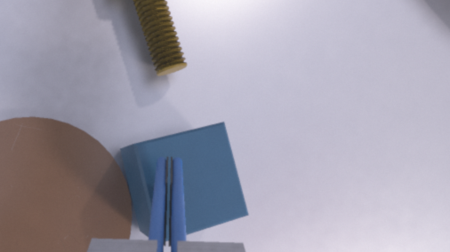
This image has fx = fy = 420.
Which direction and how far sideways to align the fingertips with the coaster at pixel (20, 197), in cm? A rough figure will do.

Left by 6 cm

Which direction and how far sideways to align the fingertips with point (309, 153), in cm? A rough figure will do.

Right by 7 cm

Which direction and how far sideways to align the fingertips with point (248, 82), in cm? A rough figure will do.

Right by 4 cm

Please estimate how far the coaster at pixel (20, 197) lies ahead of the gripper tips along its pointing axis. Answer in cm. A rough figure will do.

~2 cm

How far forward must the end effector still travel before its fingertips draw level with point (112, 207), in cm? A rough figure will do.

~3 cm

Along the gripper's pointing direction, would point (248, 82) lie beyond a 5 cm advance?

Yes

